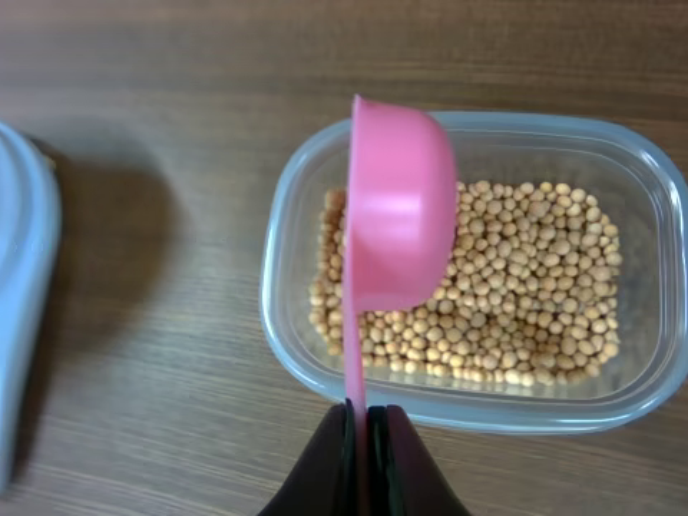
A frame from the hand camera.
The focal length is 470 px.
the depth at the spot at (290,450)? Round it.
24 cm.
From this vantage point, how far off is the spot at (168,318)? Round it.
27 cm.
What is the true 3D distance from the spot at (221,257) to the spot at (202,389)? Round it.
7 cm.
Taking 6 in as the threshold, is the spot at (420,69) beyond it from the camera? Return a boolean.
True
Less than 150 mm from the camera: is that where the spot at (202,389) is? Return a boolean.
False
